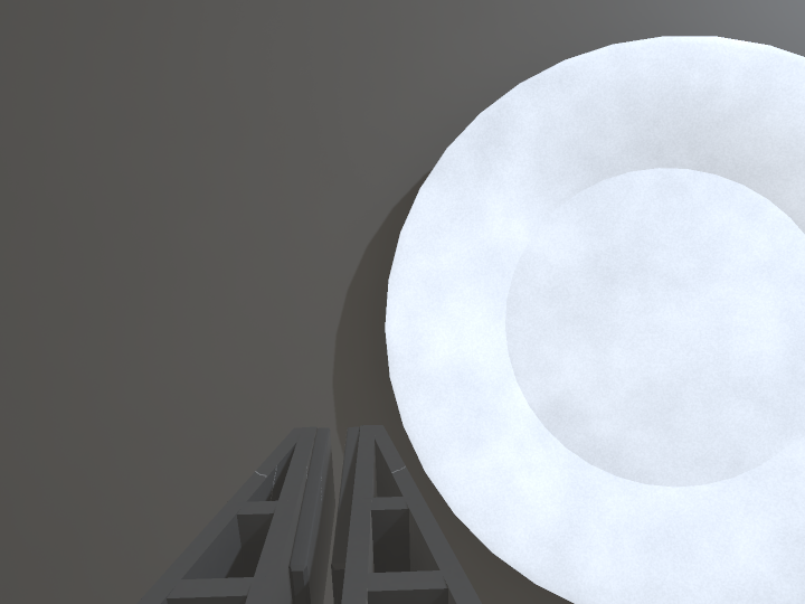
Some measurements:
the plate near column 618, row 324 left/right from fingers	Right by 10 centimeters
pixel column 645, row 481 relative offset (hand frame)	Right by 10 centimeters, down by 8 centimeters and forward by 10 centimeters
fingertips → pixel column 463, row 383	13 centimeters
tool tip to the plate along axis	12 centimeters
forward reach from fingertips to pixel column 85, row 418	14 centimeters
pixel column 85, row 418 L/R of the jaws	Left
